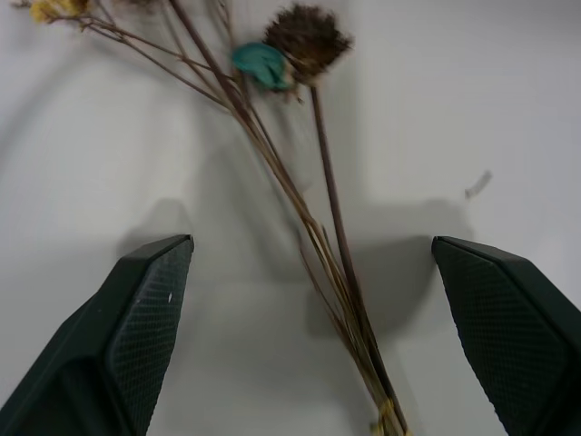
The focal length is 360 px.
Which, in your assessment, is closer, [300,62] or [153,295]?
[153,295]

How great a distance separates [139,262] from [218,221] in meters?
0.04

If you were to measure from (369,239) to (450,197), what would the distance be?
0.03m

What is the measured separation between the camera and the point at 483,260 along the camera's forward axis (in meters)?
0.08

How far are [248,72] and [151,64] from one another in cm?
3.2

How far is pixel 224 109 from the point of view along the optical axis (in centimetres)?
11.1

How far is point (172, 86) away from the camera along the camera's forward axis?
11.1 centimetres

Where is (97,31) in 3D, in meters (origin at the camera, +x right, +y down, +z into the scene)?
(-0.060, -0.059, 0.110)

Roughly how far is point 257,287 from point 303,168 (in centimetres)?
3.9

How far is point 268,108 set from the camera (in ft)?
0.36

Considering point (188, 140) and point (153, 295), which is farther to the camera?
point (188, 140)

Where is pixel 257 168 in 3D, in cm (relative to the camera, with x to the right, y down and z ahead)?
(-1.0, -1.6, 11.0)

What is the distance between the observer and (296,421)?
10.3 cm

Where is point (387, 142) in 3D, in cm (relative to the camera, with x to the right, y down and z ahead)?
(3.0, -2.4, 10.9)

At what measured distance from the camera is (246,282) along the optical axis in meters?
0.11

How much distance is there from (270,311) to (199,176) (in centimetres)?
4.6

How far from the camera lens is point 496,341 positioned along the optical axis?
0.07 meters

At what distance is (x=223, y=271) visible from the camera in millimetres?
108

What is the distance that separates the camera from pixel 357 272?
4.22 inches

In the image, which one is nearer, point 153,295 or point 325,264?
point 153,295
